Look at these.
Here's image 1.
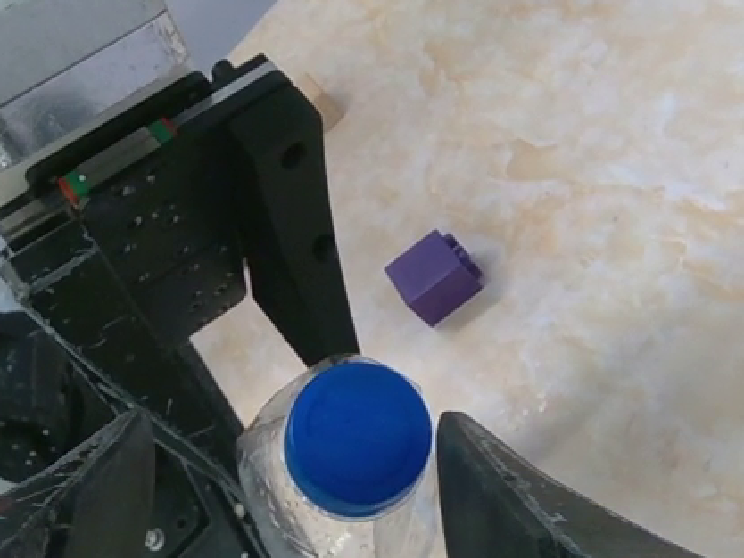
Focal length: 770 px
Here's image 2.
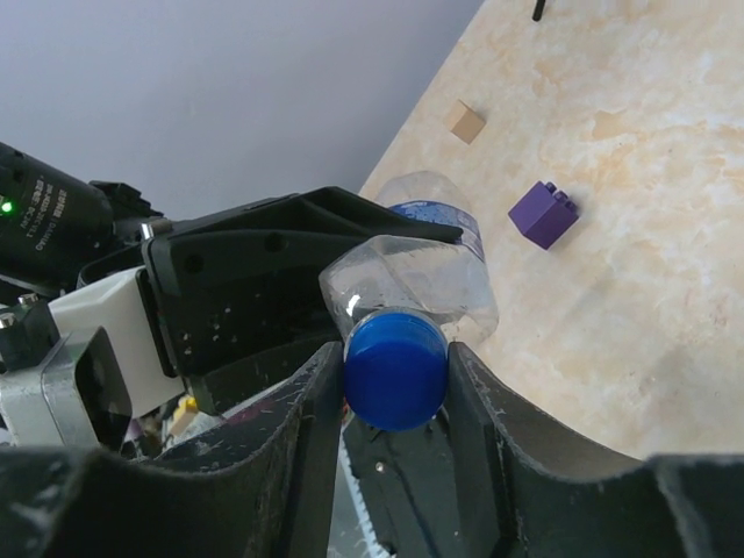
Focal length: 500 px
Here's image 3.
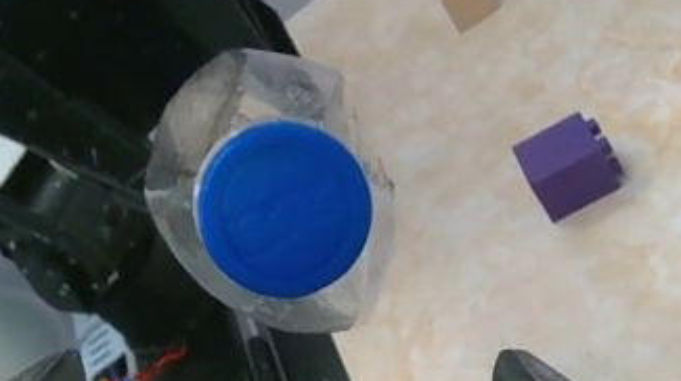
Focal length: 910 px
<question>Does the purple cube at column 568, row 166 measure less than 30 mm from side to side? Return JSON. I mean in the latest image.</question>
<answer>{"answer": false}</answer>
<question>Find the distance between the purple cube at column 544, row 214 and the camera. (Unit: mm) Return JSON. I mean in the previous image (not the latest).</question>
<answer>{"answer_mm": 394}</answer>
